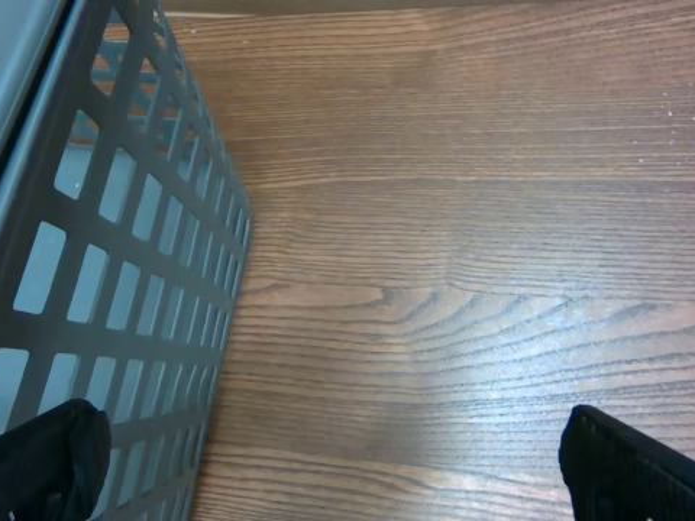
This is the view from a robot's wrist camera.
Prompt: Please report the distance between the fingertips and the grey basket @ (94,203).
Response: 10.4 centimetres

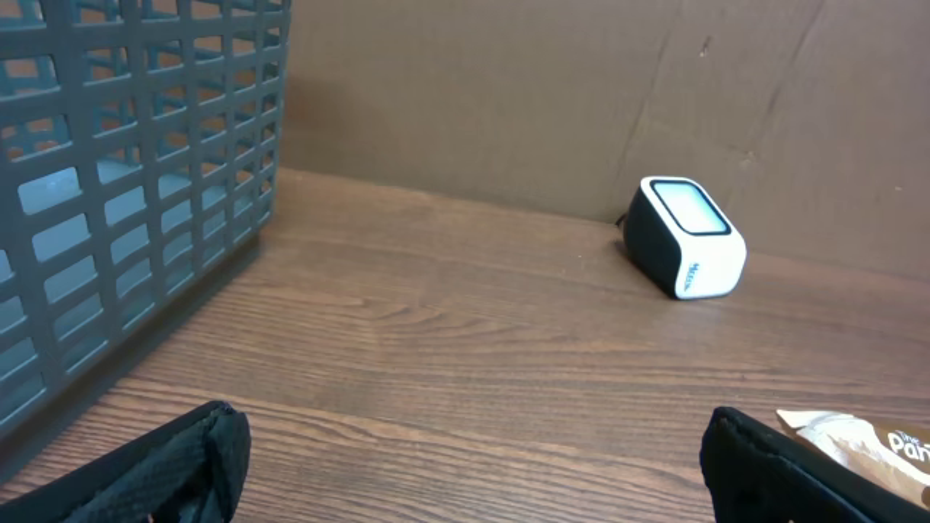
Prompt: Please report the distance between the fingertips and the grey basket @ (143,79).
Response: 23.1 centimetres

